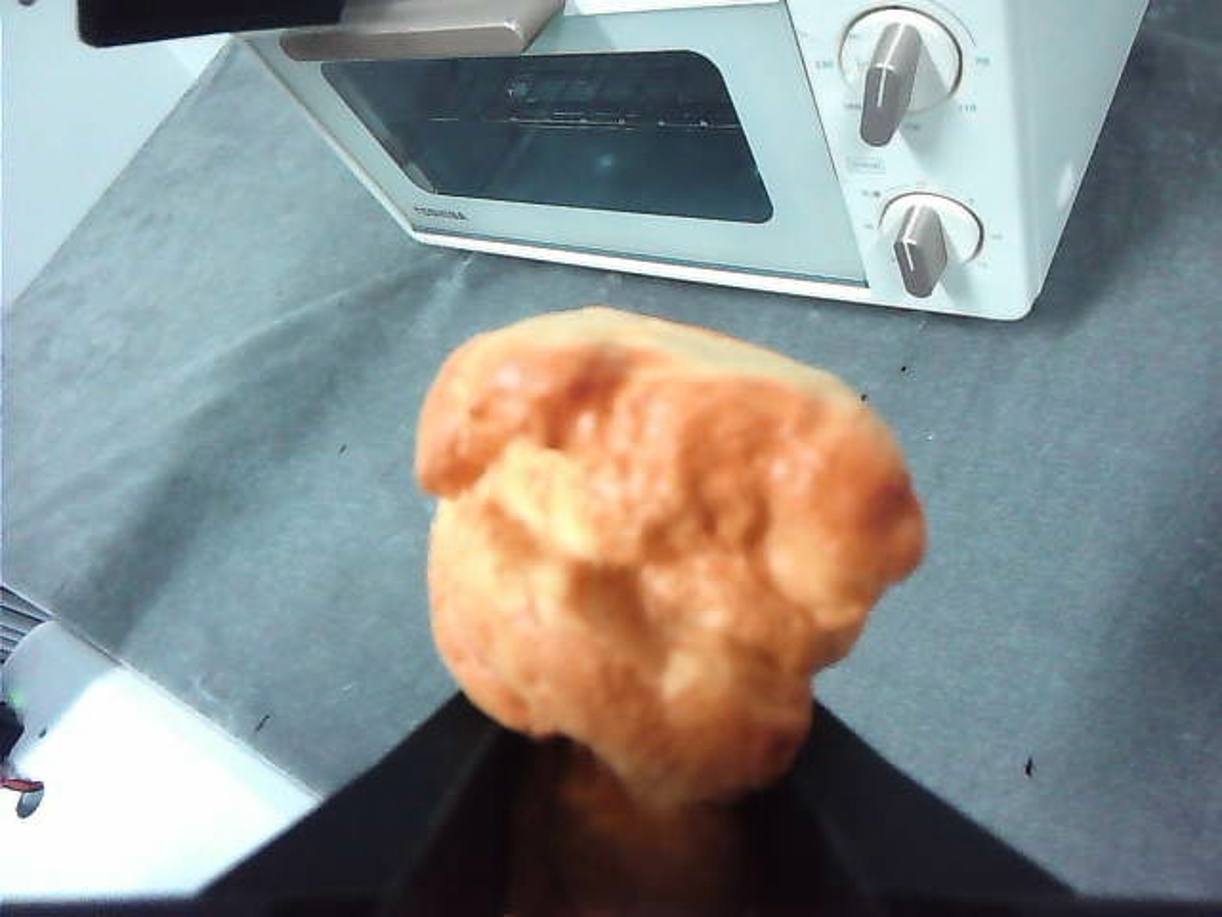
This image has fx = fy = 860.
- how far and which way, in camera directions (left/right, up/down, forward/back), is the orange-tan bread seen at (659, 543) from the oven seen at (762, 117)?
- 4.6 centimeters left, 13.0 centimeters down, 23.3 centimeters back
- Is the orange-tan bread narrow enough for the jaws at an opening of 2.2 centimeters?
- No
